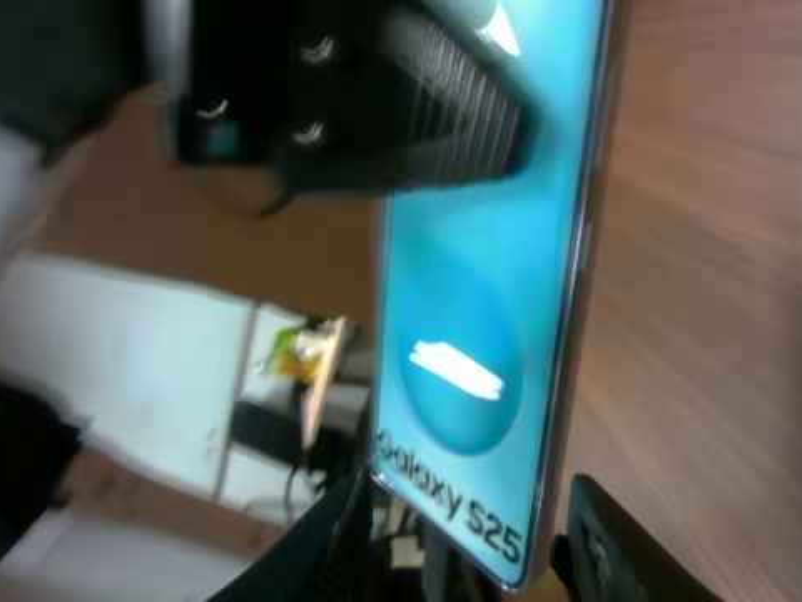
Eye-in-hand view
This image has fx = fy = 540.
Q: How far the fingers are from the phone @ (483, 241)? I need it in meters.
A: around 0.054 metres
